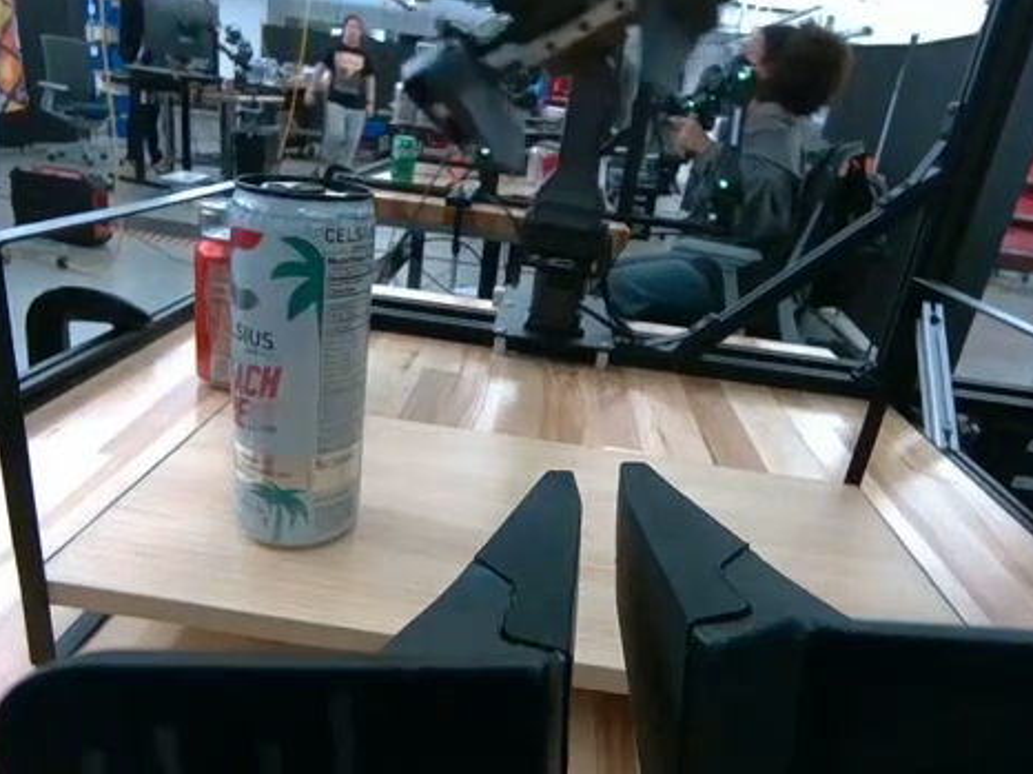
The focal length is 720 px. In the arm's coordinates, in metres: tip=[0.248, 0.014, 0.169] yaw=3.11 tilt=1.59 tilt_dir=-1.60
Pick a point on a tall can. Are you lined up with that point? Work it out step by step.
Tall can: pixel (302, 220)
Going straight down, the gripper lands: below the picture
Gap right in the picture ~ -0.094 m
Gap up in the picture ~ 0.185 m
Picture right, in the arm's axes = (cos(yaw), sin(yaw)) = (cos(3.11), sin(3.11)) = (-1.000, 0.032)
Picture up, in the arm's axes = (-sin(yaw), cos(yaw)) = (-0.032, -1.000)
Move = gap right * picture right + gap up * picture up = -0.094 * (-1.000, 0.032) + 0.185 * (-0.032, -1.000) = (0.088, -0.188) m
Target = tip + move = (0.248, 0.014) + (0.088, -0.188) = (0.336, -0.174) m
Distance to move = sqrt(0.088**2 + (-0.188)**2) = 0.208 m
Lined up (within 0.02 m)? 0.208 >= 0.02, so no
